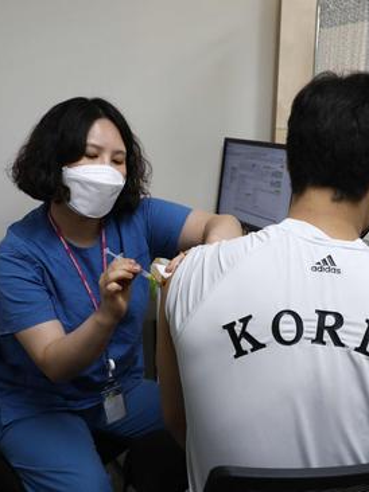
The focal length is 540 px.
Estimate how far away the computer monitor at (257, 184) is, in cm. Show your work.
Endpoints: (249, 140), (249, 232)
Real size ≈ 36.4 cm
Size in pixels = 232 − 140 = 92 px
Depth = focal length × real size / size in pixels = 540 × 36.4 / 92 = 213.7 cm
